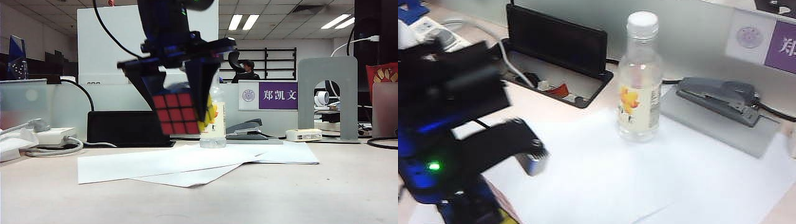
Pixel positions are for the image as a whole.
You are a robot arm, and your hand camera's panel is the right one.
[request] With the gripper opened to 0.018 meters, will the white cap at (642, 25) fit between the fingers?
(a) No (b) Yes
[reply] a
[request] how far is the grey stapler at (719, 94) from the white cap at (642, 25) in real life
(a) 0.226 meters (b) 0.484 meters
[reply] a
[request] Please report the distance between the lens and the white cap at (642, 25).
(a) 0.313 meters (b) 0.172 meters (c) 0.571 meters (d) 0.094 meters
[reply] c
